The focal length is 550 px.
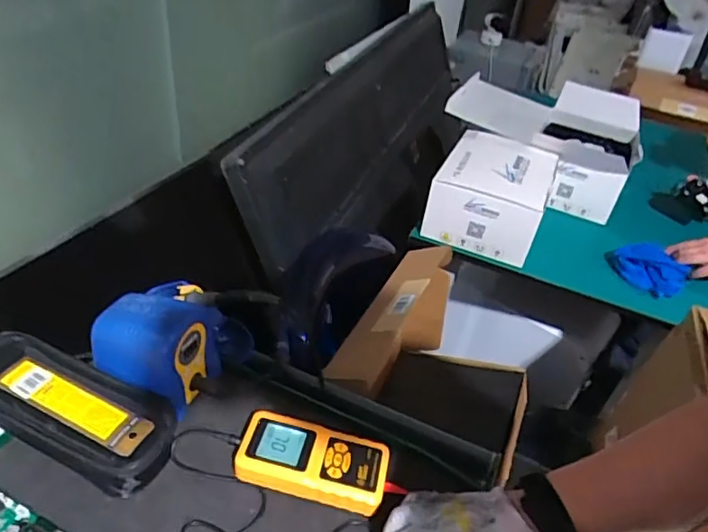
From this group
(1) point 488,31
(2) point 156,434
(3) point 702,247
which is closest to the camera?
(2) point 156,434

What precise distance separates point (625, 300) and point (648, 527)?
2.113 feet

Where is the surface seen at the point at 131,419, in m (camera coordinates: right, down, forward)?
(-0.212, 0.146, 0.518)

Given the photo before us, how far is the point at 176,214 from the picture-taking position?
1.022 meters

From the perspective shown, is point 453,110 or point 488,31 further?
point 488,31

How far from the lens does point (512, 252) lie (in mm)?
992

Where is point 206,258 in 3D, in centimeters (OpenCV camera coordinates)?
(-29.0, -1.4, 108.3)

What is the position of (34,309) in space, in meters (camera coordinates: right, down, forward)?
(-0.480, 0.065, 0.818)

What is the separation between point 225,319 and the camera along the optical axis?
27.99 inches

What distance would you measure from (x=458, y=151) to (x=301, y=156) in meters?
0.324

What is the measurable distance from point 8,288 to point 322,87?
0.711 meters

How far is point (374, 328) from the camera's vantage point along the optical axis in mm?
807

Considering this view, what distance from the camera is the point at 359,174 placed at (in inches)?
51.93

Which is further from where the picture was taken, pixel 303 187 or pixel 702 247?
pixel 303 187

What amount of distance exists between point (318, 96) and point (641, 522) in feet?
3.152

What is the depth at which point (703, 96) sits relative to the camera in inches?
63.92

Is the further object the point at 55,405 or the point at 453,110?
the point at 453,110

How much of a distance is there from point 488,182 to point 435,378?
14.55 inches

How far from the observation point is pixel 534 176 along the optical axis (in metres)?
1.013

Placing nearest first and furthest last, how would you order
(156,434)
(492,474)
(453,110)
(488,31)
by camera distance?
1. (156,434)
2. (492,474)
3. (453,110)
4. (488,31)

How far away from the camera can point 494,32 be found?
78.84 inches

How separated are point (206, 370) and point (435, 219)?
0.565 m

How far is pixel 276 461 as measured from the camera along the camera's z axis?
52.1 centimetres
